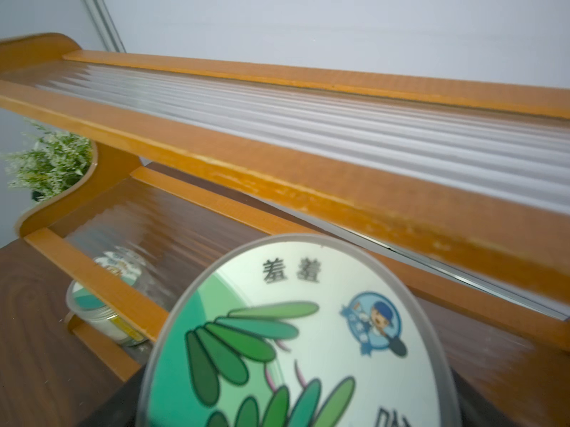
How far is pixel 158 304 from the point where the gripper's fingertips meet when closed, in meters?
0.156

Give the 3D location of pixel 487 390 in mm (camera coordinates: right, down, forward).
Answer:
(125, 103, 147)

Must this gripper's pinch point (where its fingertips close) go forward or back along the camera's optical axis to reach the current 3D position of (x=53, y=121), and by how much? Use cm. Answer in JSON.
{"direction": "forward", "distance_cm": 2.9}

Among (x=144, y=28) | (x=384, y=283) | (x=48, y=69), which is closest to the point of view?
(x=384, y=283)

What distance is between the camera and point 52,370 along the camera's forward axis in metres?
0.317

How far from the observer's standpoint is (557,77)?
0.206 metres

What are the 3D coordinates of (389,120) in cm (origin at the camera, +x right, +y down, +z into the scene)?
(4.9, -4.1, 11.3)

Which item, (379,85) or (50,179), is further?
(50,179)

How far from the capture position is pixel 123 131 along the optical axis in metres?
0.097

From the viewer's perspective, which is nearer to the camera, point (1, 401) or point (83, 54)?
point (83, 54)

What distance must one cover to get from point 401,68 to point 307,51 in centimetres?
12.3

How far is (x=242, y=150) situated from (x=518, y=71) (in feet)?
0.930

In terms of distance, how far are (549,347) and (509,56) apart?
0.738ft

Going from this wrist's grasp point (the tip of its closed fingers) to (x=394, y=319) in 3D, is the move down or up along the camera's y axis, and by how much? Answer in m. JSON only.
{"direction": "up", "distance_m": 0.021}

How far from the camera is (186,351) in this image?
0.070 metres

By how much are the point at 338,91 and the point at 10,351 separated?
526 mm

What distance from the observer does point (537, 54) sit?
0.206m

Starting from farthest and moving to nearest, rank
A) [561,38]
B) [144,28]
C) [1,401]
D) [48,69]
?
[144,28]
[1,401]
[48,69]
[561,38]

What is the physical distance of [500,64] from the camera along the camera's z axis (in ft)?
0.728

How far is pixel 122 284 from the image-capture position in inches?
8.18

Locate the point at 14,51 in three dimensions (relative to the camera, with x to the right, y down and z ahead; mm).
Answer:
(-244, -136, 217)

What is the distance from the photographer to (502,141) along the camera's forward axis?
0.313 feet

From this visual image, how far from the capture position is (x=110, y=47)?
1.760 feet

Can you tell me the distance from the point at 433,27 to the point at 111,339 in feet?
1.657

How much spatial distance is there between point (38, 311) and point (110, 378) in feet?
0.627

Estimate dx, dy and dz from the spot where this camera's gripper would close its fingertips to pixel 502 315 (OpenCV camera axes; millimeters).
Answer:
(155, 17, 76)

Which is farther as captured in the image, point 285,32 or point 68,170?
point 68,170
